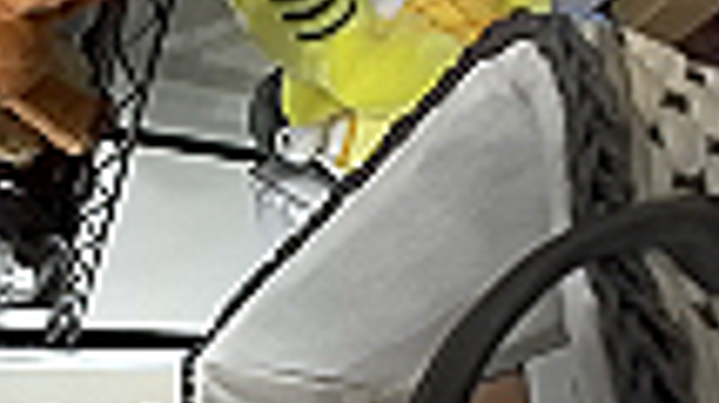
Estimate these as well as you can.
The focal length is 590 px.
Input: Could you tell me how far apart the surface at [325, 83] and the surface at [292, 57] really are (mm)?
Output: roughly 35 mm
Input: The surface at [655, 16] and the surface at [238, 204]: which of them is farther from the lens?
Output: My answer is the surface at [238, 204].
Input: What's the distance from my viewpoint to the surface at [191, 198] (mm)?
Output: About 1059 mm from the camera.
Input: Tell me the distance from the camera to the surface at [292, 57]. Measure in mm.
Output: Roughly 474 mm.
Input: I want to know how far the surface at [57, 110] is from the camera. Measure in mm.
Output: Looks like 345 mm.
Input: quick q: the surface at [325, 83] farther from cam than the surface at [164, 392]?
Output: no
